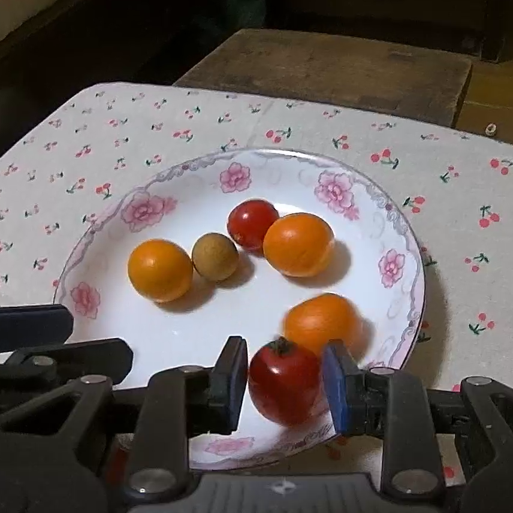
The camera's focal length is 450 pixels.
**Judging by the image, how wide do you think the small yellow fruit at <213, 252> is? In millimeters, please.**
Approx. 25 mm

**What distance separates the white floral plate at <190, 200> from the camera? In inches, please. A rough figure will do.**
Approx. 11 in

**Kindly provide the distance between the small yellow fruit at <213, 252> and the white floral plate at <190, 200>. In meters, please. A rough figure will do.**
Approx. 0.06 m

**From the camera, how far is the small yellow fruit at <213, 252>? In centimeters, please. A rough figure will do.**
Approx. 23 cm

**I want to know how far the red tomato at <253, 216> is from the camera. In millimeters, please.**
Approx. 239 mm

